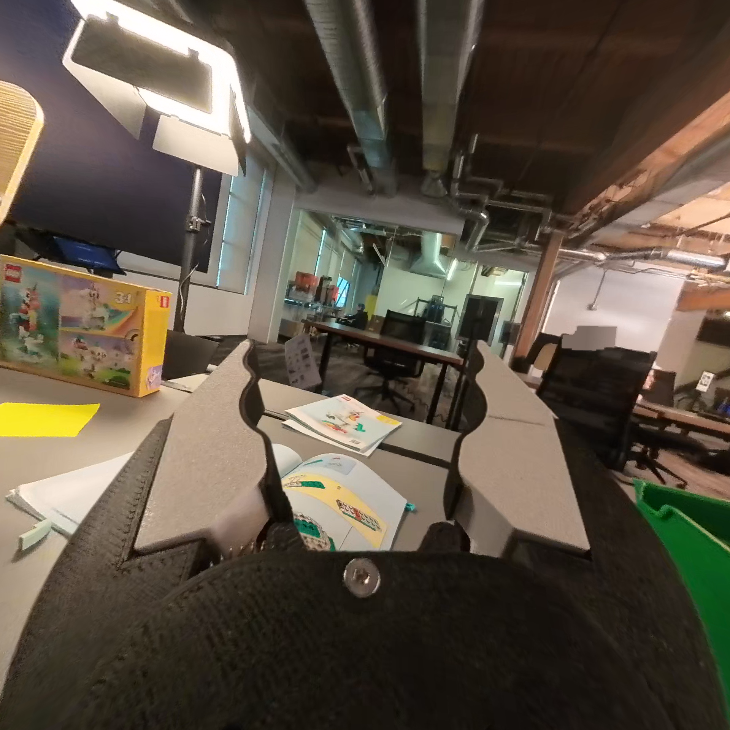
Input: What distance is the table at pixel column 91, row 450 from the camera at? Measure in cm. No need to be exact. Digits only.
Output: 27
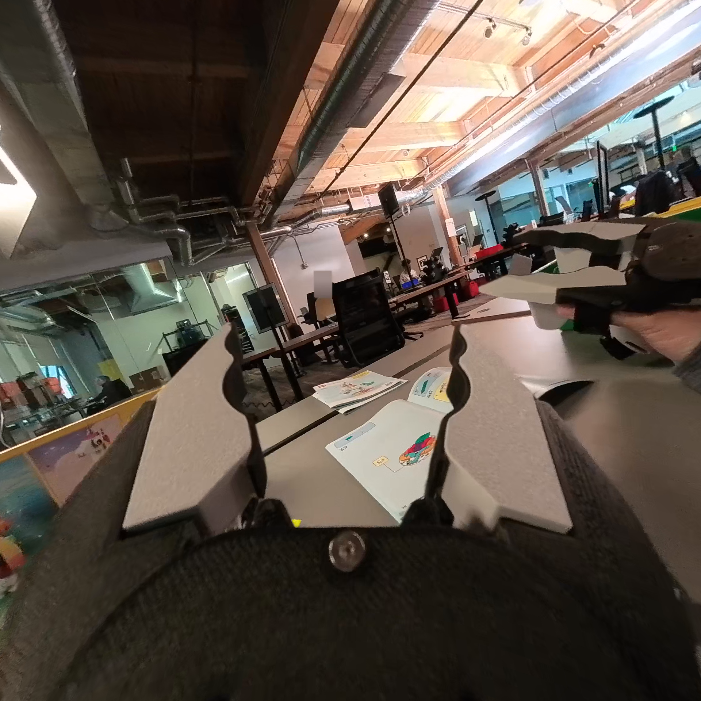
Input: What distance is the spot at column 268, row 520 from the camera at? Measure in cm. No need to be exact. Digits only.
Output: 6
